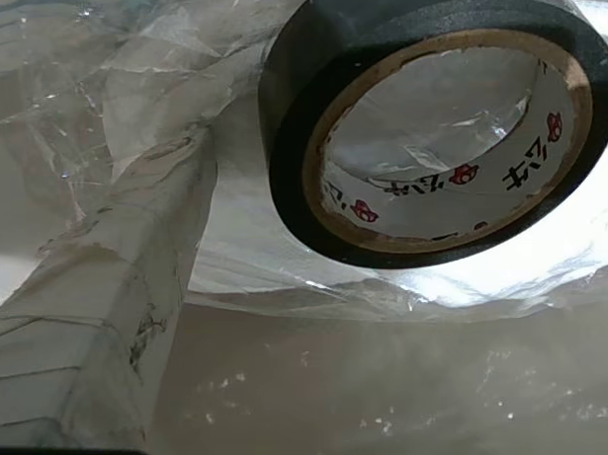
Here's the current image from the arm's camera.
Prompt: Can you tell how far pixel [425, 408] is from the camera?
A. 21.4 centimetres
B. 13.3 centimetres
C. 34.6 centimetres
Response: A

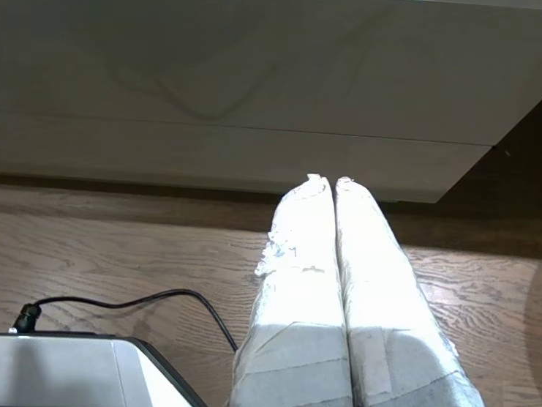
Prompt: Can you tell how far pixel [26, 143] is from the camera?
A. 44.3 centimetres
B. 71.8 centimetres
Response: B

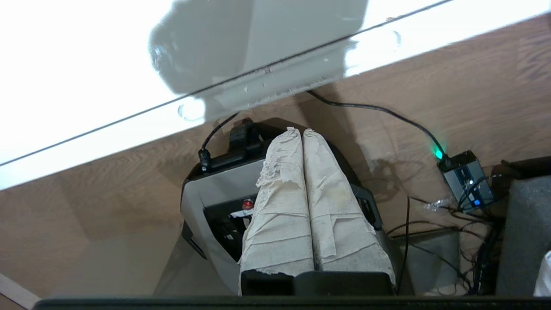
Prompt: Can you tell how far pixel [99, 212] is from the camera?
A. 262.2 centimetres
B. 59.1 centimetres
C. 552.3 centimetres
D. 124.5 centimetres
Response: D

